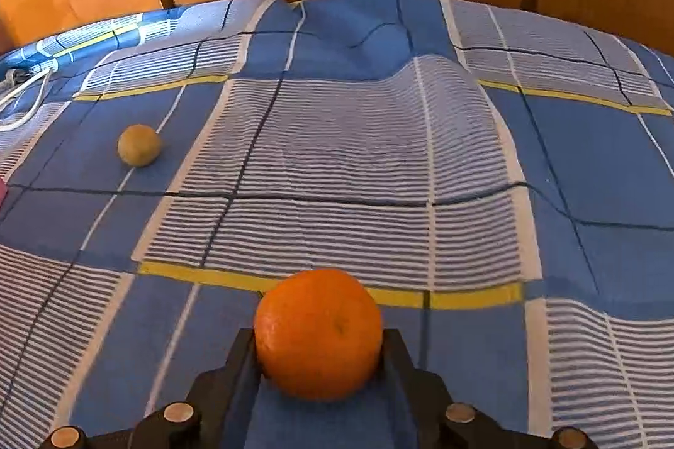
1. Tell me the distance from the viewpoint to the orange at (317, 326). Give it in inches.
4.1 inches.
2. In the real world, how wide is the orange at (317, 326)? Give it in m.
0.036 meters.
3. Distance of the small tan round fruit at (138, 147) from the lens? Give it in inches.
8.1 inches.
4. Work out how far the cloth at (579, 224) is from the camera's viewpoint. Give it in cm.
14.9 centimeters.
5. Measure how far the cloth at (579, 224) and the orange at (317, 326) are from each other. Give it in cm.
13.3 centimeters.
